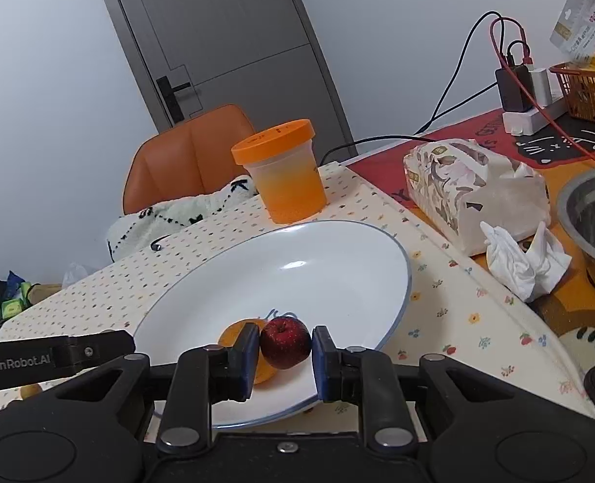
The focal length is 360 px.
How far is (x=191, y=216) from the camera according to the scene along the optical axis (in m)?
0.88

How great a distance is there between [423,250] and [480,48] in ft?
2.34

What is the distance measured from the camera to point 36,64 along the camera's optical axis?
1.28m

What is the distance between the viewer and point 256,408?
0.19 meters

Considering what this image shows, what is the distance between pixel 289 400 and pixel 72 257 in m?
1.86

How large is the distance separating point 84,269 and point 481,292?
172.5cm

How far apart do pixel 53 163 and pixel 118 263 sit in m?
1.36

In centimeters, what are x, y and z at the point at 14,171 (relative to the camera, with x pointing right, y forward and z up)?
(-143.3, 141.8, 36.5)

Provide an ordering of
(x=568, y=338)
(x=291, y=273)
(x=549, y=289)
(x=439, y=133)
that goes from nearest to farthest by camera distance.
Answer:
(x=568, y=338)
(x=549, y=289)
(x=291, y=273)
(x=439, y=133)

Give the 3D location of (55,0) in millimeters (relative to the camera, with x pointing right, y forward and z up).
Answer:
(-1165, 1181, 1186)

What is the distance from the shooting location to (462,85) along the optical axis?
83.2 cm

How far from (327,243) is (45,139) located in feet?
5.77

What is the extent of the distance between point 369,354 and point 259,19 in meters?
1.77

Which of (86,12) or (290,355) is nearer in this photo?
(290,355)

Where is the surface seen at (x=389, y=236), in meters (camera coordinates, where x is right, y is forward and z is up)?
(0.062, 0.242, 0.003)

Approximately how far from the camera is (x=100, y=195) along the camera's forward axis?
5.219 feet

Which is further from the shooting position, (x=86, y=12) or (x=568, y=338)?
(x=86, y=12)

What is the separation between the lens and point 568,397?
12.4cm

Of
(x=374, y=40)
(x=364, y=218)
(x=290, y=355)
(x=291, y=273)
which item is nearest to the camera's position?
(x=290, y=355)

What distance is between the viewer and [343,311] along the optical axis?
0.792 ft

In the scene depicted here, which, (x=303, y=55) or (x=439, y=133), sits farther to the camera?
(x=303, y=55)

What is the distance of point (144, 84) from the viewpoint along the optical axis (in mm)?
1462

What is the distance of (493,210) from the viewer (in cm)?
23.2
